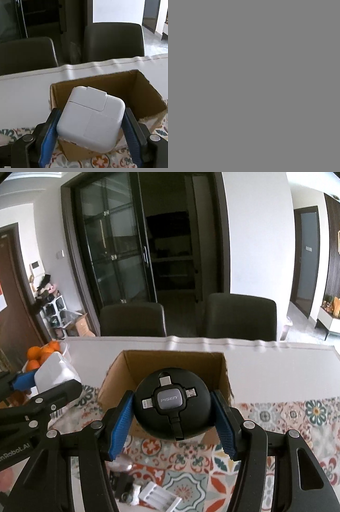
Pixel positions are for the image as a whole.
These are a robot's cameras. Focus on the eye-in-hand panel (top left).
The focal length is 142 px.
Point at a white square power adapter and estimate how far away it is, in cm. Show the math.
Location: (91, 118)
Endpoints: (64, 108), (120, 129)
Span in the image = √((120 − 64)² + (129 − 108)²) = 60 px
Physical span ≈ 4.3 cm
Distance from the camera = focal length × physical span ÷ span in the image = 142 × 4.3 ÷ 60 = 10.2 cm
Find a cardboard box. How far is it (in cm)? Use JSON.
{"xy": [147, 98], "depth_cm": 34.0}
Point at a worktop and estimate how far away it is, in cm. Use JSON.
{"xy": [12, 96], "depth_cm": 49.4}
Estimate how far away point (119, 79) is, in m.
0.372
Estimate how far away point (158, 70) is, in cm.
62.4
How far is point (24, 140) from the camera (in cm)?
7.0
